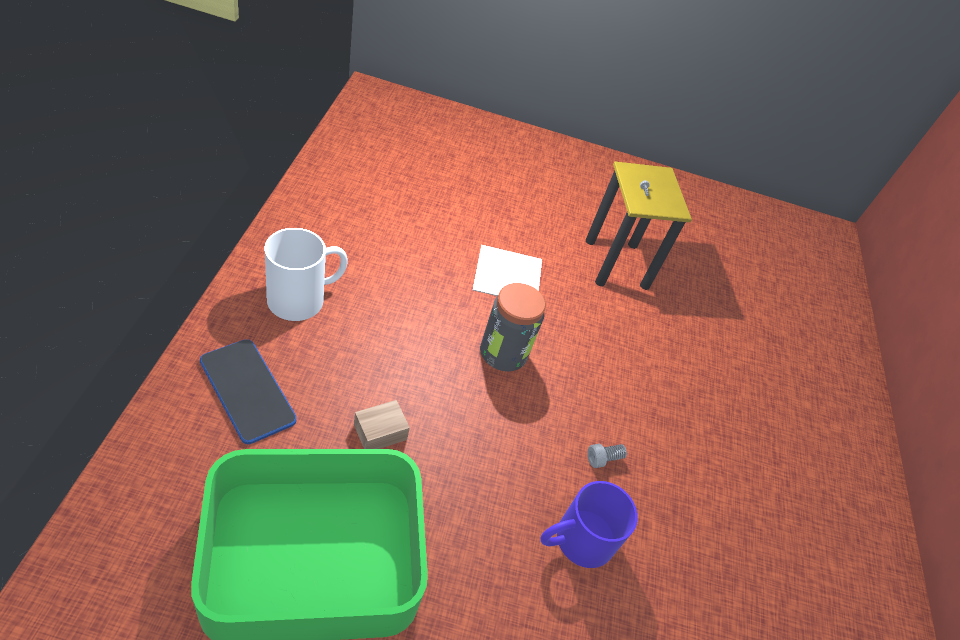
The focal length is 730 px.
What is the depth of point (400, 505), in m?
0.89
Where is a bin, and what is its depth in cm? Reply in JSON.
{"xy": [310, 545], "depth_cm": 84.1}
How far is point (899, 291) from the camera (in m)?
1.24
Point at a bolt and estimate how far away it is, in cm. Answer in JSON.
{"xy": [605, 454], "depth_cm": 96.7}
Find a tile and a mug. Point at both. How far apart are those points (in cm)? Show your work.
Tile: pixel (505, 270), depth ~ 119.1 cm
Mug: pixel (298, 284), depth ~ 98.9 cm
Gap in the image plane ~ 29.0 cm
Depth gap = 119.1 - 98.9 = 20.2 cm
Distance = sqrt(gap in the image plane**2 + depth gap**2) = sqrt(29.0**2 + 20.2**2) = 35.3 cm
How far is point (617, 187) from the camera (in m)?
1.18
